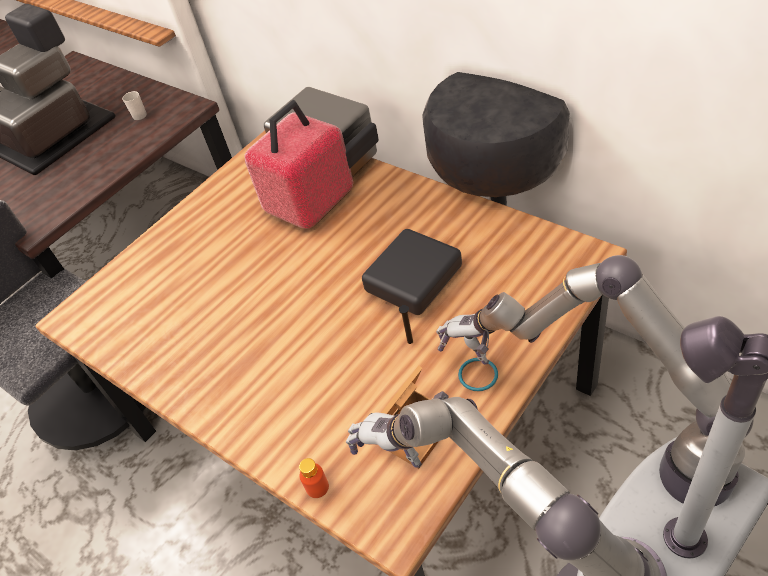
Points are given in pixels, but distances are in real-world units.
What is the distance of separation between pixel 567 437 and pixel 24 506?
2.076 meters

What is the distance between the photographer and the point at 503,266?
7.407ft

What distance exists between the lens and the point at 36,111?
2.881 meters

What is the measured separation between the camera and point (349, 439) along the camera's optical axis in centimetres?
145.5

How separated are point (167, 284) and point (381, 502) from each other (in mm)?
1088

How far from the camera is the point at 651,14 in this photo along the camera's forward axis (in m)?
1.936

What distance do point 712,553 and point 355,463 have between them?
850 mm

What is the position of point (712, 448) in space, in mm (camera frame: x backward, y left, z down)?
(-1255, -565, 276)

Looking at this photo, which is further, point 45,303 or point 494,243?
point 45,303

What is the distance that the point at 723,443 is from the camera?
1222 millimetres

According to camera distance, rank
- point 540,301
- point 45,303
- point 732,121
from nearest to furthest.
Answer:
point 540,301, point 732,121, point 45,303

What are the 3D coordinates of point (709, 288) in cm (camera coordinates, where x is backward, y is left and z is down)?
(-247.5, -110.5, 0.2)

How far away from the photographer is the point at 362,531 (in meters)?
1.766

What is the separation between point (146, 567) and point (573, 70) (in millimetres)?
2194

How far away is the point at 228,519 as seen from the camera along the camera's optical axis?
2642 mm

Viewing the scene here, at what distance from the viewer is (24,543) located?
106.26 inches

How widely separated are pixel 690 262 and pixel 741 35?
0.835 metres

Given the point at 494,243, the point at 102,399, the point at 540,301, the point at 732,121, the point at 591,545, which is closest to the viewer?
the point at 591,545

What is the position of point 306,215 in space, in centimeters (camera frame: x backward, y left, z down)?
(-242.3, 25.7, -24.1)

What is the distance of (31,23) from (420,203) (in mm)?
1665

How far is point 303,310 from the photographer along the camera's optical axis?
7.414 ft

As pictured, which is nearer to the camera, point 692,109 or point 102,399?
point 692,109

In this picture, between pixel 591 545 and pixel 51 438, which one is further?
pixel 51 438
